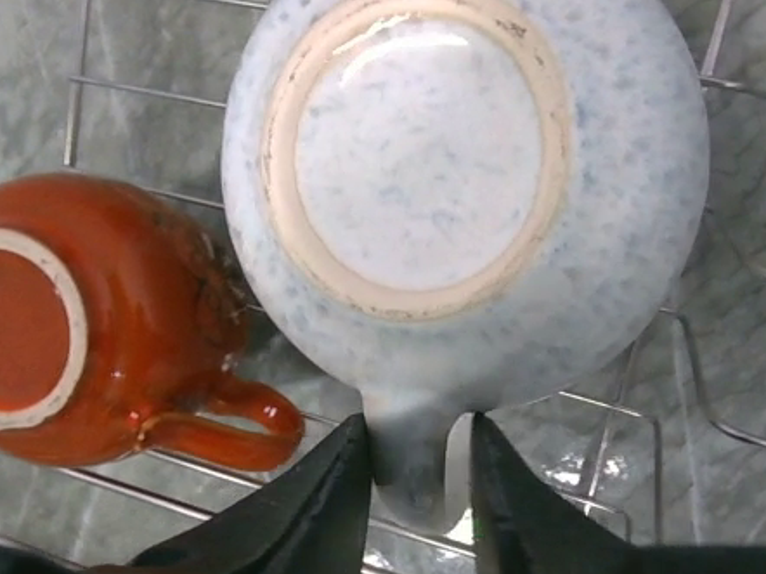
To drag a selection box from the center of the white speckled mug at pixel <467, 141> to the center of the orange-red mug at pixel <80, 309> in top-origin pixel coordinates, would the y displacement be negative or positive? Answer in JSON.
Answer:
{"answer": "positive"}
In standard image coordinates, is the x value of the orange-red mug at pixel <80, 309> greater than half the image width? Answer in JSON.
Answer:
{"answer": "no"}
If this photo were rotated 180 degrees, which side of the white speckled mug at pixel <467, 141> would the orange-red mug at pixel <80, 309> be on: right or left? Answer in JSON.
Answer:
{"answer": "right"}
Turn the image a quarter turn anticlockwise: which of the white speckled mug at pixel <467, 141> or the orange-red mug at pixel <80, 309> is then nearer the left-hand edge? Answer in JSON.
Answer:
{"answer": "the white speckled mug"}
